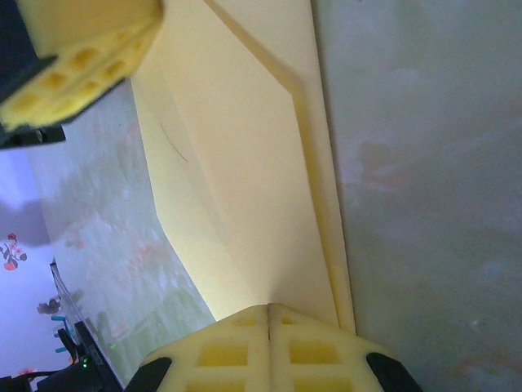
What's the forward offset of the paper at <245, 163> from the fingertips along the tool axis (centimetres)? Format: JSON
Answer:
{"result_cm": 1.3}
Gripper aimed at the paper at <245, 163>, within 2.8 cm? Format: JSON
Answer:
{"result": false}
